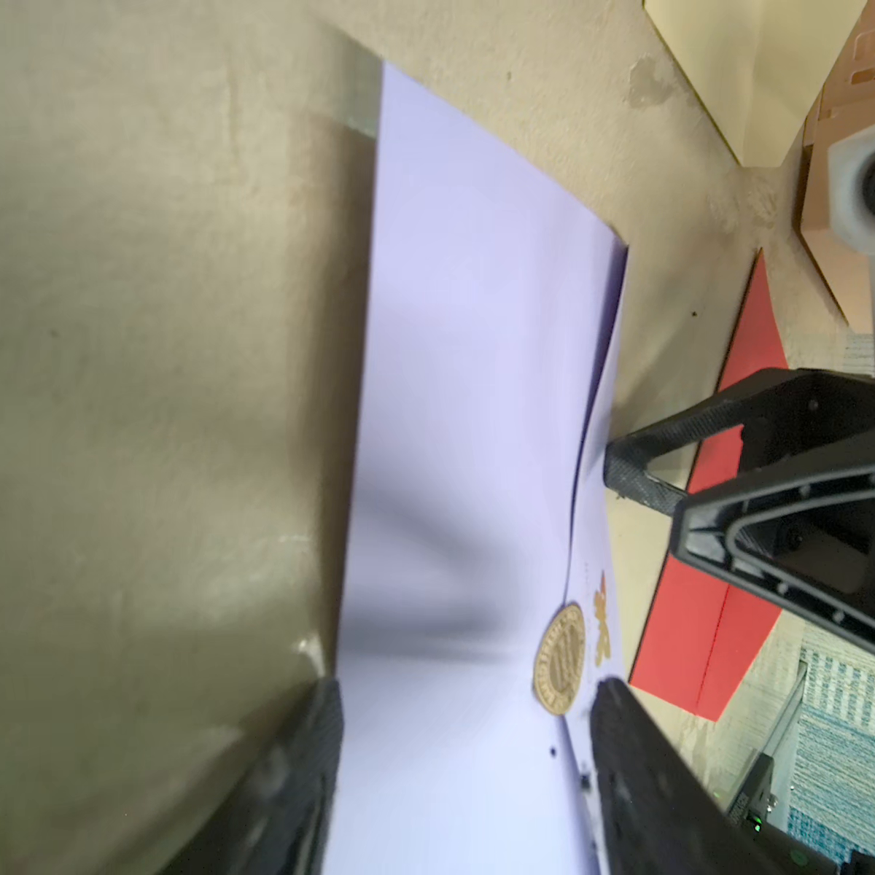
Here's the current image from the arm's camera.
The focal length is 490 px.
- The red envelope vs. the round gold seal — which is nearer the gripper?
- the round gold seal
